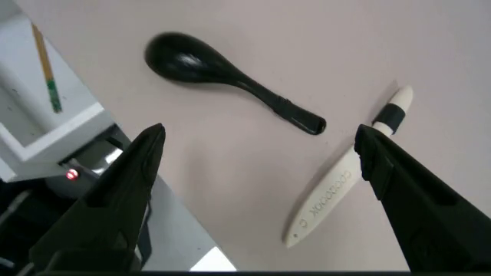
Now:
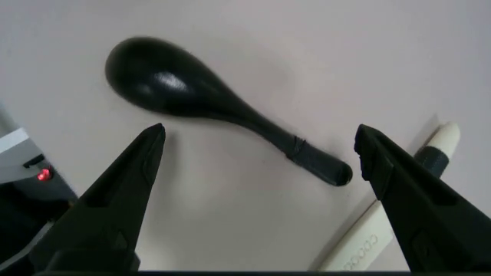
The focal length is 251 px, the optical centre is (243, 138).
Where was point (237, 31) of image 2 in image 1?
[232, 23]
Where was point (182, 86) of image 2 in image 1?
[197, 63]
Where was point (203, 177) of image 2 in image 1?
[215, 129]
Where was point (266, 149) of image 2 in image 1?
[260, 108]
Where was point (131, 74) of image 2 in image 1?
[162, 56]
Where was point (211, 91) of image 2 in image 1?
[217, 65]
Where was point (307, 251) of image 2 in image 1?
[296, 184]
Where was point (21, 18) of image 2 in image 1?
[87, 25]
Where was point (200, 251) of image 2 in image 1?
[217, 182]
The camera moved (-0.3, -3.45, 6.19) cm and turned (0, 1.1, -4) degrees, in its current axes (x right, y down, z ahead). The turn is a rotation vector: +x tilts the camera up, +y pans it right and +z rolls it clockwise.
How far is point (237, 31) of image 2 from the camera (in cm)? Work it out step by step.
Match in image 1: (232, 23)
Lens distortion: small
Corrected for the turn = (232, 23) rotated by (0, -1.1, 4) degrees = (235, 22)
Parallax in y = 22 - 31 = -9 px, too small to triangulate
Depth ≈ 17.1 cm
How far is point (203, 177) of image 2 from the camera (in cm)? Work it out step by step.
Match in image 1: (215, 129)
Lens distortion: small
Corrected for the turn = (215, 129) rotated by (0, -1.1, 4) degrees = (211, 127)
Parallax in y = 127 - 177 = -50 px
Pixels from centre = 127 - 138 = -11 px
Depth = (focal length * move down - pixels from centre * move ahead) / parallax = (251 * (-3.45) - (-11) * 6.19) / (-50) = (-865.95 - (-68.09)) / (-50) = -797.86 / (-50) = 16.0 cm
